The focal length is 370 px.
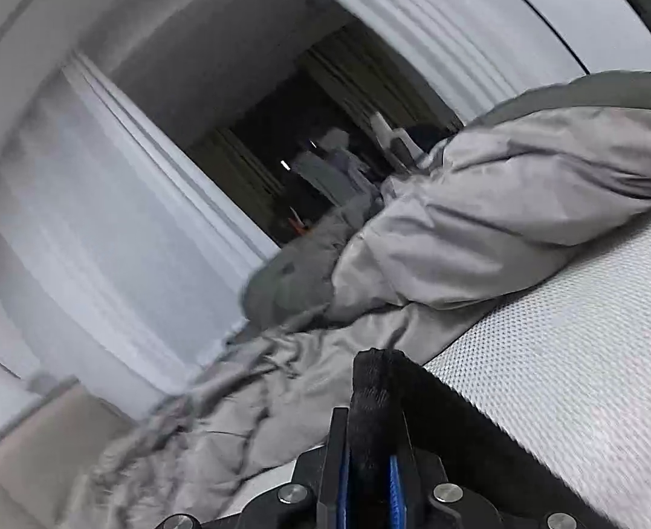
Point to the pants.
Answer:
[377, 398]

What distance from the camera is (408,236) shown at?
546mm

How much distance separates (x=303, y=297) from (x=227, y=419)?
0.33 m

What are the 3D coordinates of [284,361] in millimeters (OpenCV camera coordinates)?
(-86, 196, 741)

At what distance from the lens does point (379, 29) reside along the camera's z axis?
1.59 metres

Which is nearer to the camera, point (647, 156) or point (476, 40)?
point (647, 156)

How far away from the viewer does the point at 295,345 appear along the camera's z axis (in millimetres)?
745

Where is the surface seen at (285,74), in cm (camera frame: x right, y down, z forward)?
(-48.8, -212.3, 373.9)

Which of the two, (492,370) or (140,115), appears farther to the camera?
(140,115)

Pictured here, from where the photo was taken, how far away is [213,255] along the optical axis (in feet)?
5.97

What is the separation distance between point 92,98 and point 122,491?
1887 millimetres

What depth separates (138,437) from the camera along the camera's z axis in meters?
0.94

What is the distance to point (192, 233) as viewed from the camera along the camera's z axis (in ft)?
5.90

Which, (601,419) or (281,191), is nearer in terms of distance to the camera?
(601,419)

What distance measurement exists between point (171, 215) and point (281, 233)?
1853 millimetres

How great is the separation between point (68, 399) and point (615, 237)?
8.216 feet

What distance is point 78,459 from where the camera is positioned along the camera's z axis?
4.681ft

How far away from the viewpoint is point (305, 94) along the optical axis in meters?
3.88
